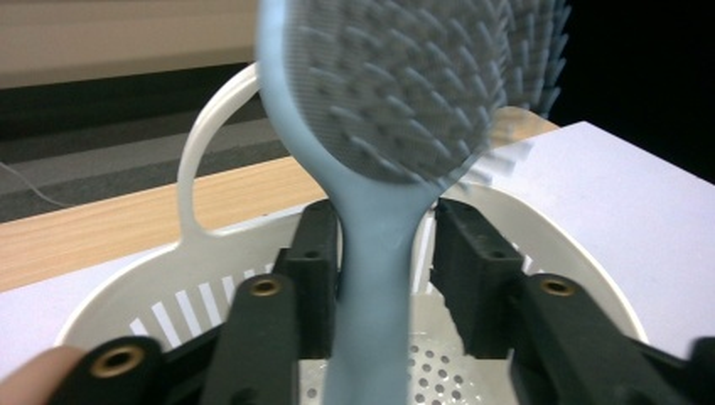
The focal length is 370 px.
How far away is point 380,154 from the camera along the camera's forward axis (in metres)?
0.087

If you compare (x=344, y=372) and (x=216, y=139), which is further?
(x=216, y=139)

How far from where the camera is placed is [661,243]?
295mm

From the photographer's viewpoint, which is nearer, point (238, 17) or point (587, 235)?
point (587, 235)

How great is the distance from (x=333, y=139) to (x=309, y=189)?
0.264 metres

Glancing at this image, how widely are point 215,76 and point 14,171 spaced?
98.3 cm

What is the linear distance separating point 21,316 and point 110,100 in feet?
6.469

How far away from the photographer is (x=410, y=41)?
0.080 metres

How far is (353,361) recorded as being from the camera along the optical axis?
94 mm

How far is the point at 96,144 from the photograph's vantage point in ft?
4.949

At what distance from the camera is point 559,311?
0.061 m

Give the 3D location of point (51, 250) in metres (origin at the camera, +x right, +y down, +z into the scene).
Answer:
(-0.224, 0.035, 0.265)

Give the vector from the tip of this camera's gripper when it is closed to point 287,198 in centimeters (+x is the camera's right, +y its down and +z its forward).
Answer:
(-7.3, -1.2, 21.9)

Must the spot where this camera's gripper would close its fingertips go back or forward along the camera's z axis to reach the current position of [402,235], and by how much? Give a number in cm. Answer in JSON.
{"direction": "back", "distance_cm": 2.2}

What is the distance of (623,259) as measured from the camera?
11.12 inches

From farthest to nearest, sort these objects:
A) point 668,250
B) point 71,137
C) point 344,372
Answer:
point 71,137, point 668,250, point 344,372

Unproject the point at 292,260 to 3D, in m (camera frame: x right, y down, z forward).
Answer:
(-0.013, 0.012, 0.075)

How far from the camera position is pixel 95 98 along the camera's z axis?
1.763 meters

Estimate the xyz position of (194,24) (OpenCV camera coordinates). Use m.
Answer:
(-0.585, -0.640, 1.302)

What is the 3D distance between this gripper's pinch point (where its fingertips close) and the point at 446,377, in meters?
0.130

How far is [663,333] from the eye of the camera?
236 mm

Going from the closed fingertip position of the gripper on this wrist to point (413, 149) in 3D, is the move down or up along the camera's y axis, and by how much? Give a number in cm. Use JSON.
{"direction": "up", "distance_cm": 2.0}

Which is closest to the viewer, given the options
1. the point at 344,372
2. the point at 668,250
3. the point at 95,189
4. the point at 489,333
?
the point at 489,333

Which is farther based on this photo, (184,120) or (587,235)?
(184,120)

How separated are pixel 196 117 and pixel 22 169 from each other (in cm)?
68.0

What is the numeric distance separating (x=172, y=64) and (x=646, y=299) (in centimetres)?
153.5

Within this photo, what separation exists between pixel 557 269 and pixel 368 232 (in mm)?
79
